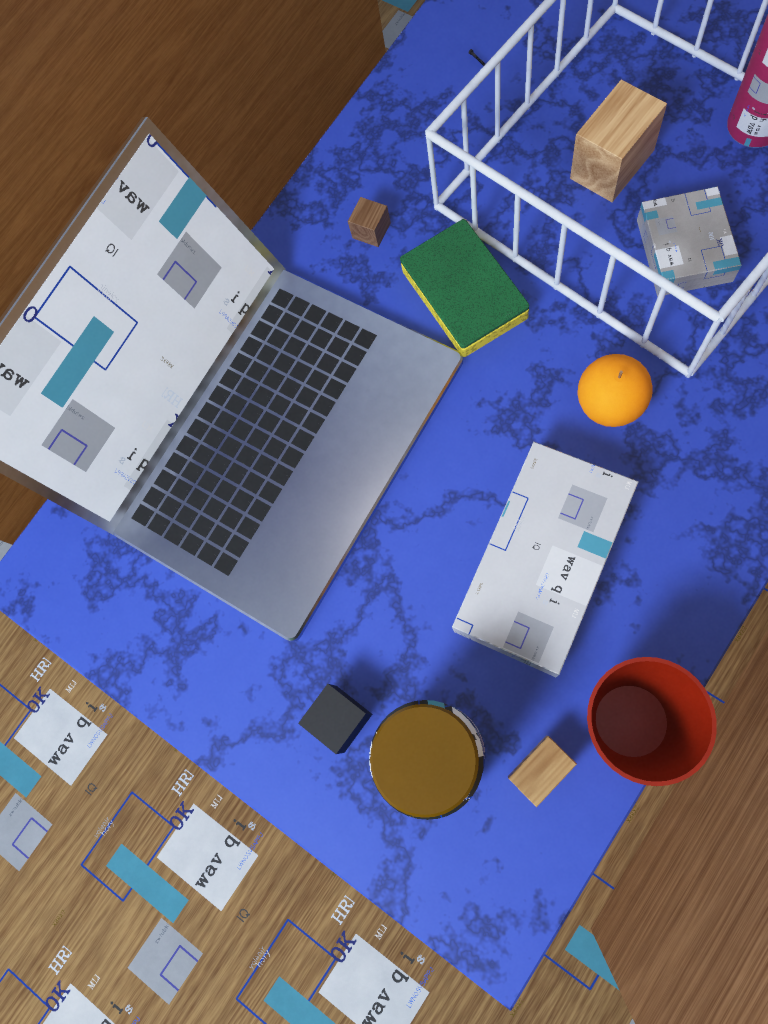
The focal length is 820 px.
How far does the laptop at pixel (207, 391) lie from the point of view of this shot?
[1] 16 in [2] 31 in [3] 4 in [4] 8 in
2
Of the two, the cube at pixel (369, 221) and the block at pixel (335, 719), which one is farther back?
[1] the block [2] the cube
2
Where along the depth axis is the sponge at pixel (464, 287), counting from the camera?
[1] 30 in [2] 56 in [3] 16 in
1
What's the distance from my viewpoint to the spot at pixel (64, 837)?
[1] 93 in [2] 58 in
2
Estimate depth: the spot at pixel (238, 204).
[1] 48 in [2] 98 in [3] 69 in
1
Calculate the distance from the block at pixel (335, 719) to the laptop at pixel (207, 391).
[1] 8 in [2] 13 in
2
